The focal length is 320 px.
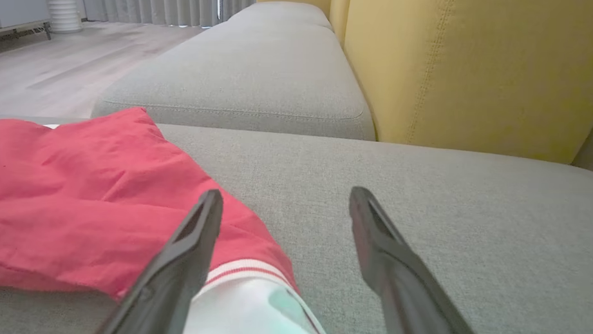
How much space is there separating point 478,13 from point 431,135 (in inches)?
7.11

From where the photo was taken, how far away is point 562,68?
0.447 meters

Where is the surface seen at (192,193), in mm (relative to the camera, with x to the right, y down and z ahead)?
(-80, 20, 240)

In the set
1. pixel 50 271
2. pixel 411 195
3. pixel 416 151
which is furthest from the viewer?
pixel 416 151

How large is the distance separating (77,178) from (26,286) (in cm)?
9.6

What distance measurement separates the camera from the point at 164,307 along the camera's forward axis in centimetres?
6.8

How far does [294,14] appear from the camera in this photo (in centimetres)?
172.0

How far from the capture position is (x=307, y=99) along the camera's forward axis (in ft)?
1.975

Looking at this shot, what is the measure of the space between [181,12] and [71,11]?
1.067 meters

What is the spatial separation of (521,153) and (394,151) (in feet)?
0.909

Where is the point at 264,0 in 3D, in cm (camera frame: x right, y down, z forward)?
(-25.7, -134.8, 258.7)

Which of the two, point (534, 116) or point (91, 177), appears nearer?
point (91, 177)

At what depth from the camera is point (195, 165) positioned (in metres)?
0.261

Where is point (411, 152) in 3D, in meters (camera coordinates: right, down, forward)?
(0.137, -0.017, 0.389)

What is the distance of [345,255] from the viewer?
21.9cm

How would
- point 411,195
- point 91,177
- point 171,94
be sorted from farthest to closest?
point 171,94, point 411,195, point 91,177

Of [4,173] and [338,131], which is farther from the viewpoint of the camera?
[338,131]

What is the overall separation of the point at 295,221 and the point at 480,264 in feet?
0.435

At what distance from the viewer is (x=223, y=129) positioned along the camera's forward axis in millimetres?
400

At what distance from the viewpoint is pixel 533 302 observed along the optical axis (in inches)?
7.97

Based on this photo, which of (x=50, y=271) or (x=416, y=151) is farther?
(x=416, y=151)

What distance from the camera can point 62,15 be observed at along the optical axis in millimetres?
2733

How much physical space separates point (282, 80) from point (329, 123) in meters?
0.146
